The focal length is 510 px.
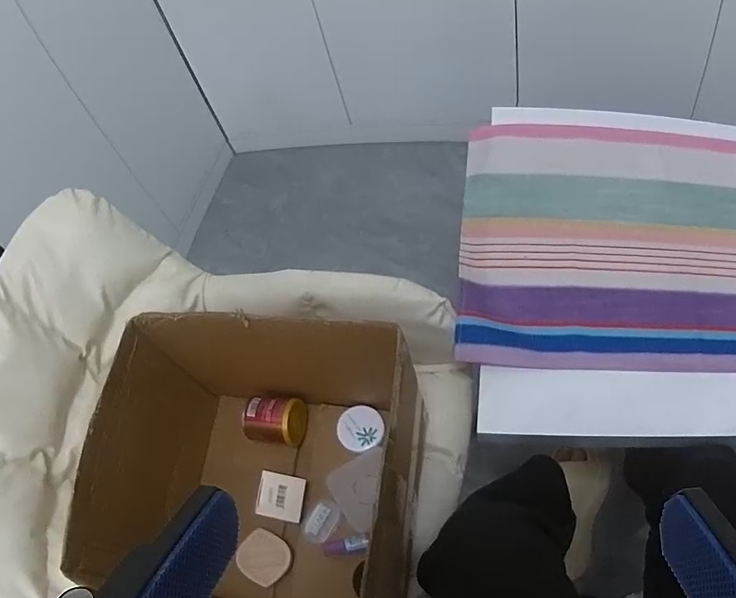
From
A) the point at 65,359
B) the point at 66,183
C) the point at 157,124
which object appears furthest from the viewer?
the point at 157,124

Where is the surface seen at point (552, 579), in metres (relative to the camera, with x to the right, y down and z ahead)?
(0.152, 0.240, 0.368)

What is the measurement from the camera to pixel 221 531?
0.337ft

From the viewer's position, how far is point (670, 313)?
0.539 m

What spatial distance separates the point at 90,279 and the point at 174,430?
211 millimetres

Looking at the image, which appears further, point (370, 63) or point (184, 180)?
point (184, 180)

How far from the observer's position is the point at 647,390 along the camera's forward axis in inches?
19.75

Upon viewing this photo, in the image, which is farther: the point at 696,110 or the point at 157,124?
the point at 157,124

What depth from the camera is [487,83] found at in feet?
3.901

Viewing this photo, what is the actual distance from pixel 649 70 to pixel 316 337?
1073mm

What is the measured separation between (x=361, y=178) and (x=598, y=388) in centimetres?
101.4

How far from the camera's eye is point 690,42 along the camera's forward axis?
2.948 feet

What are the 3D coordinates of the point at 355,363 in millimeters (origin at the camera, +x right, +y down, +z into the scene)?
(-13, 62, 494)

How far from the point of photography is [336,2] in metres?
1.067

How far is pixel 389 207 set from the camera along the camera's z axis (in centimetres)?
131.4

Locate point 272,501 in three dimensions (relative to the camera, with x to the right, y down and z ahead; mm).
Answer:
(-112, 219, 526)

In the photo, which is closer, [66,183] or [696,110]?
[66,183]

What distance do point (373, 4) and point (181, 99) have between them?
1.956ft

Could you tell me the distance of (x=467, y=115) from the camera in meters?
1.295

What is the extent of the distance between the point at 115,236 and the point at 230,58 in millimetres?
901

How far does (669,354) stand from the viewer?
51.5cm

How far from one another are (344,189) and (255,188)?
0.290m

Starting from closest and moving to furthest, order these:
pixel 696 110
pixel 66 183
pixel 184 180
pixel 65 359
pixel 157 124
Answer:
pixel 65 359, pixel 66 183, pixel 696 110, pixel 157 124, pixel 184 180
